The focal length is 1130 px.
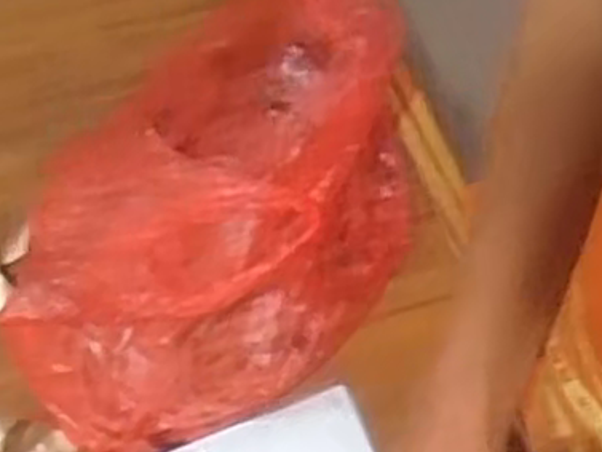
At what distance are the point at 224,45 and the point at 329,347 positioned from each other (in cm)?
22.2

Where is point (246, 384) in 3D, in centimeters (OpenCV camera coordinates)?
(-3.3, 9.7, 69.0)

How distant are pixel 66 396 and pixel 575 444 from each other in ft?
1.126

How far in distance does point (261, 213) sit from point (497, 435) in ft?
0.811

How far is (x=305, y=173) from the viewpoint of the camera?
669mm

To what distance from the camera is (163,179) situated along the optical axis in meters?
0.667

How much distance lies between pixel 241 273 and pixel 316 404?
10.6cm

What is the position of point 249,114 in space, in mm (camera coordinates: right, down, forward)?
(-34, -74, 762)

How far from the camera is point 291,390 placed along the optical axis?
696mm

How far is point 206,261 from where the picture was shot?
639mm

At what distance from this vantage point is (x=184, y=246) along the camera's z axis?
0.635m

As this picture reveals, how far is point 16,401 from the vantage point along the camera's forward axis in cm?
68.5

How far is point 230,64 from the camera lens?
30.44 inches

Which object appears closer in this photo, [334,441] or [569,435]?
[569,435]

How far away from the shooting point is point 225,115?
2.496 feet

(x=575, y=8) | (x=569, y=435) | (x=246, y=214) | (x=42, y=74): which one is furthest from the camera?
(x=42, y=74)

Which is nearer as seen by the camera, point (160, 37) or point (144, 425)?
point (144, 425)

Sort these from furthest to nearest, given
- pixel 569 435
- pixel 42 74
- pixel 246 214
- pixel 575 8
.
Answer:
pixel 42 74
pixel 246 214
pixel 569 435
pixel 575 8

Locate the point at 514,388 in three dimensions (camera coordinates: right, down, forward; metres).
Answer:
(0.083, 0.063, 0.434)

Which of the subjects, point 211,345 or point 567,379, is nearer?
point 567,379

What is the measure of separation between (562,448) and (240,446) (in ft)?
0.875

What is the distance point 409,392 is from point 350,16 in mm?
230

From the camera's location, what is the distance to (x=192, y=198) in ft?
2.106
